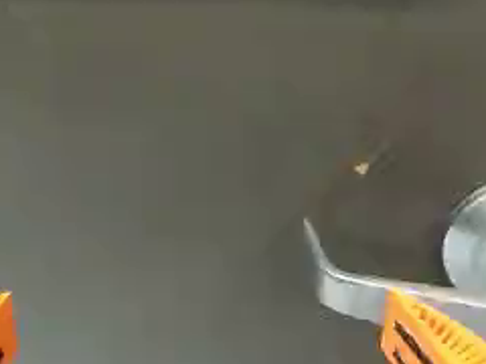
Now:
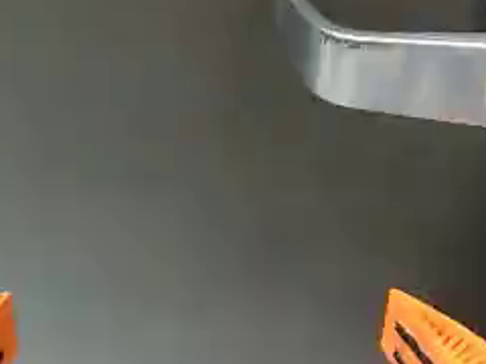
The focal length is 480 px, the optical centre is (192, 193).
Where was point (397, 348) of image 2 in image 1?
on the gripper
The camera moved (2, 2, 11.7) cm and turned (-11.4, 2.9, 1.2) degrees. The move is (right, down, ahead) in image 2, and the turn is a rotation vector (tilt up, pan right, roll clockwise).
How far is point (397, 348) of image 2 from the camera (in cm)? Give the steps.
Same point in image 1: it moves with the camera, so can't triangulate
Depth ≈ 17.1 cm
